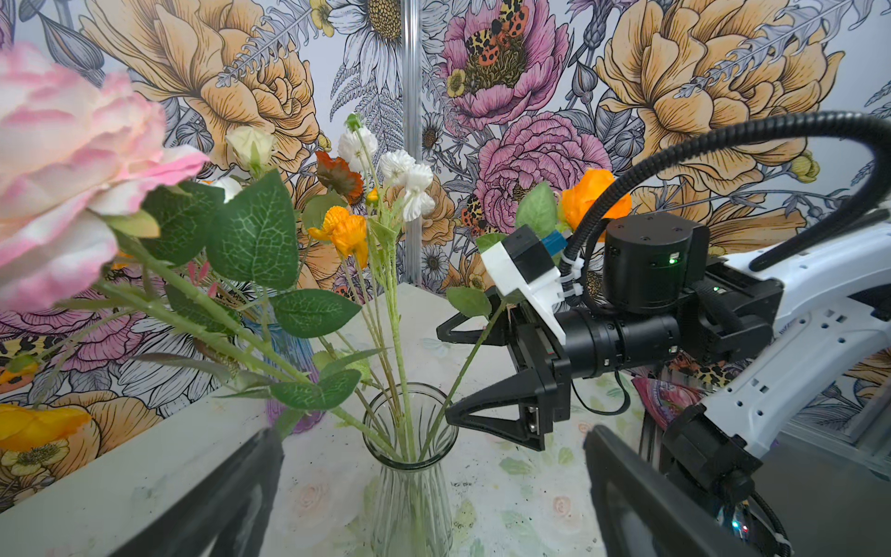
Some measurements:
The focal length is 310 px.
**Question:** How far ahead of the fingertips, in the direction they point, is the thick green stem at (487, 331)? Answer in m.
**Answer:** 0.198 m

**Question:** Looking at this frame, should the TCP go left to align with the thick green stem at (487, 331)?
**Answer:** no

